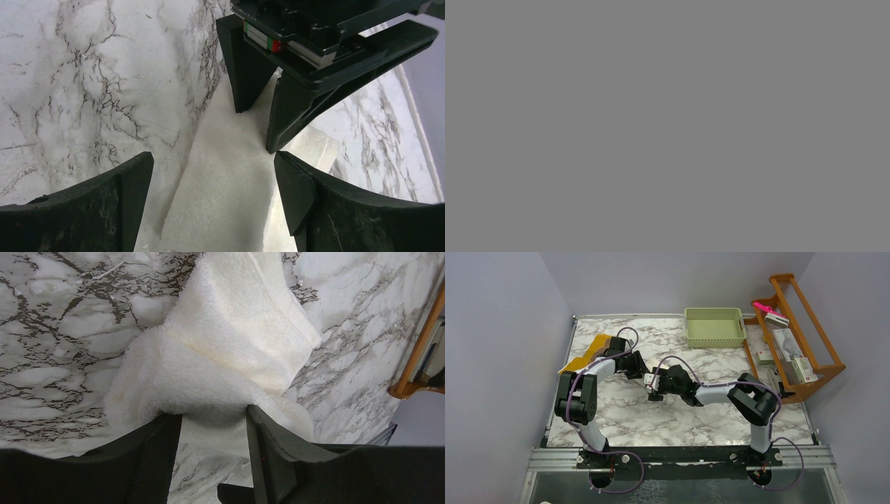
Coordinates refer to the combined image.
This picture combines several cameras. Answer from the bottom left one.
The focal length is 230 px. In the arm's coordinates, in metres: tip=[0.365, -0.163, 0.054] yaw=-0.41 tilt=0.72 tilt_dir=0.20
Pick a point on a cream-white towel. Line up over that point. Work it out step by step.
Cream-white towel: at (231, 341)
Going straight down, the gripper lands at: (213, 409)
Error right in the picture ≈ 0.022 m
Error up in the picture ≈ 0.040 m
Picture right, in the arm's axes = (cos(yaw), sin(yaw)) = (cos(-0.41), sin(-0.41)) = (0.917, -0.399)
Picture up, in the arm's axes = (-sin(yaw), cos(yaw)) = (0.399, 0.917)
Move = error right · picture right + error up · picture up = 0.022 · (0.917, -0.399) + 0.040 · (0.399, 0.917) = (0.036, 0.028) m
Target = tip + move = (0.365, -0.163) + (0.036, 0.028) = (0.401, -0.135) m
Distance to move = √(0.036² + 0.028²) = 0.046 m
Lined up to begin with (within 0.02 m)? 0.046 ≥ 0.02, so no
